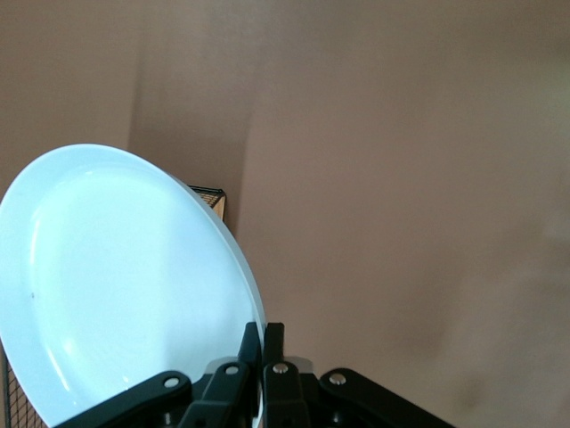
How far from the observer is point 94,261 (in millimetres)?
198

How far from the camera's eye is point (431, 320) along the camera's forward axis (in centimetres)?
60.7

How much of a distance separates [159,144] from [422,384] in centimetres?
62.3

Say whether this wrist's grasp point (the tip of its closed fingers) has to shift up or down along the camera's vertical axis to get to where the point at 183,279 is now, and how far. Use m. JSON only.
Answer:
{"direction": "up", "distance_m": 0.025}

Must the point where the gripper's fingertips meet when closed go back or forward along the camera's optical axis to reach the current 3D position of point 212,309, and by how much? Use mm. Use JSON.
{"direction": "forward", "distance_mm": 21}

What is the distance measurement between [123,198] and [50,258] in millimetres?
67

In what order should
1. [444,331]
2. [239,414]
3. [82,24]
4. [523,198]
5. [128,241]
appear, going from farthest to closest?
1. [444,331]
2. [523,198]
3. [82,24]
4. [128,241]
5. [239,414]

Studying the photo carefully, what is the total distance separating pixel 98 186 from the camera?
18.8 cm

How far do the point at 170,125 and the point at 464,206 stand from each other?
1.571 ft

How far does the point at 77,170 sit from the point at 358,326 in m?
0.527

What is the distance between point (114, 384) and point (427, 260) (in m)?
0.507

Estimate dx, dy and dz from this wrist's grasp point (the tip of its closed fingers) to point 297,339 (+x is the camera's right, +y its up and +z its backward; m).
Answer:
(0.028, -0.157, -0.438)

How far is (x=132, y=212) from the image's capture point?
7.30 inches

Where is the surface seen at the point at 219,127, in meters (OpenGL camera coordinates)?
(-0.101, 0.131, -0.512)

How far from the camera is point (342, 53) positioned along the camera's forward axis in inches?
19.48

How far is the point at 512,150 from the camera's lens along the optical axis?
54.0cm

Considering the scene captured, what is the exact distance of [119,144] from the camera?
51.1cm

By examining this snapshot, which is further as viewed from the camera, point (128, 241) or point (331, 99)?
point (331, 99)

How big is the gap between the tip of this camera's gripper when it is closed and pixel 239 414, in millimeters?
63

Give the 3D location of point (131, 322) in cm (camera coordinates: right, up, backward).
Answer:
(-9.1, -6.2, -19.9)

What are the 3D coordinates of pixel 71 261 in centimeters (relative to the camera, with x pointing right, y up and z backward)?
(-12.8, -2.7, -20.2)

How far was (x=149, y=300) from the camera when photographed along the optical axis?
0.194 metres

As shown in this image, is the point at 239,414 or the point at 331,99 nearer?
the point at 239,414

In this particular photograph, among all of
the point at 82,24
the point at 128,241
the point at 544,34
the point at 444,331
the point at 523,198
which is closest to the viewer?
the point at 128,241

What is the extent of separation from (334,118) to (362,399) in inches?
18.31

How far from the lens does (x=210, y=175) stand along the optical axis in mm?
529

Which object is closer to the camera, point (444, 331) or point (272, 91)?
point (272, 91)
